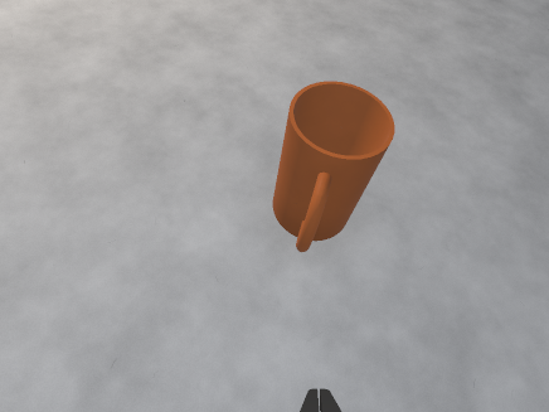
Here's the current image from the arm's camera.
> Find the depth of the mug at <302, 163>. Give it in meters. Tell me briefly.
Estimated at 0.243 m.
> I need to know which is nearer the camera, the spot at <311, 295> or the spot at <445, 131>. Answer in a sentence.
The spot at <311, 295> is closer to the camera.
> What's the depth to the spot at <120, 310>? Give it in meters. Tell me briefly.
Depth: 0.274 m.
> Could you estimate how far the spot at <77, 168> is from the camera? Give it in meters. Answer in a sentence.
The spot at <77, 168> sits about 0.337 m away.
